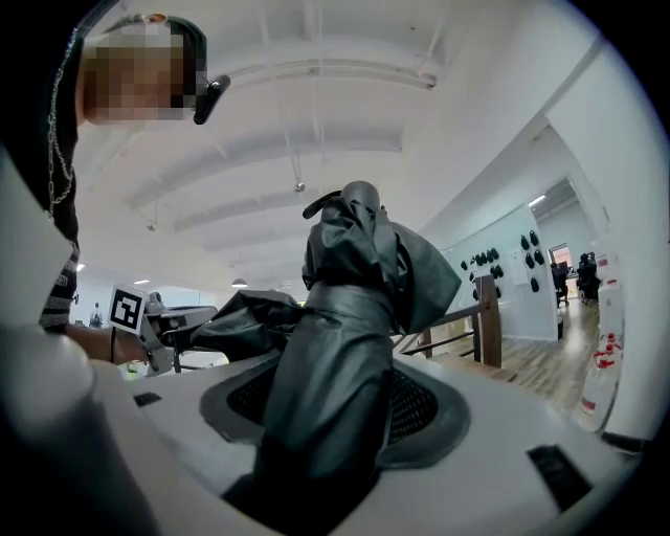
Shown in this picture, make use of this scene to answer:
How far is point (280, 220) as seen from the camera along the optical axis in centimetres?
373.4

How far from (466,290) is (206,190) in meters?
5.921

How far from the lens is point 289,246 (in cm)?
476.4

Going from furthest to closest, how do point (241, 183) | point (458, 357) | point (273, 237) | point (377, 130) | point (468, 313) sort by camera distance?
1. point (273, 237)
2. point (241, 183)
3. point (377, 130)
4. point (468, 313)
5. point (458, 357)

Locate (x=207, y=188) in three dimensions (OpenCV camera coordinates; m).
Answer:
(-2.385, -1.517, 2.278)

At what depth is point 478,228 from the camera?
2648 millimetres

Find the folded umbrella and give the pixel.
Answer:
[341, 305]

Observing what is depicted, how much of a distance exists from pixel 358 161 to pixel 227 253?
14.515 feet

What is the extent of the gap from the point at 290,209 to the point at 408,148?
264.7cm

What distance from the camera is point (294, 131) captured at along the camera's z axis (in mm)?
1730

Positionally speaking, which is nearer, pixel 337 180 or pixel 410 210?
pixel 410 210

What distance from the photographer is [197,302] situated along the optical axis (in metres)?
4.534

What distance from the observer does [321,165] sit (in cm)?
243.0

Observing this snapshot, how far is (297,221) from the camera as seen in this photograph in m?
3.924

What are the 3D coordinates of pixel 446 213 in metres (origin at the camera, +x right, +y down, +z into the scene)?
(1.325, -0.689, 1.616)

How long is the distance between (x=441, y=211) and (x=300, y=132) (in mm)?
2124

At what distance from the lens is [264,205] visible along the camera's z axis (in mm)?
3138

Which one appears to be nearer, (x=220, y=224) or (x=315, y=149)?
(x=315, y=149)
